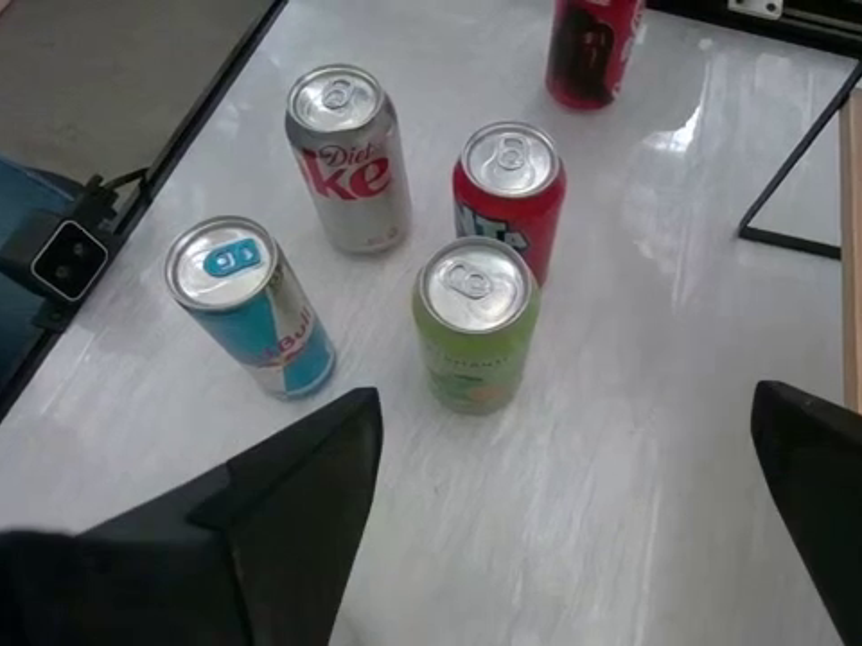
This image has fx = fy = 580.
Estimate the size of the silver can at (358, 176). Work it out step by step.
Actual size: about 12.6 cm
Edges: (322, 67), (383, 249)
Size in the image = sqrt((383 - 322)^2 + (249 - 67)^2) = 192 px
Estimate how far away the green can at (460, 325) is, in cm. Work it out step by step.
Actual size: about 5.9 cm
Edges: (417, 325), (534, 325)
Size in the image = 534 - 417 = 117 px
Distance from the camera = focal length * actual size / size in the image = 580 * 5.9 / 117 = 29.2 cm
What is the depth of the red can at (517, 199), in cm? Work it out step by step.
Actual size: about 6.0 cm
Edges: (454, 186), (559, 209)
Size in the image = sqrt((559 - 454)^2 + (209 - 186)^2) = 107 px
Distance from the camera = focal length * actual size / size in the image = 580 * 6.0 / 107 = 32.5 cm
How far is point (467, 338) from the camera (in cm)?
28.2
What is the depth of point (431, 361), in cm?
32.4
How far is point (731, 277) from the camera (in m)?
0.448
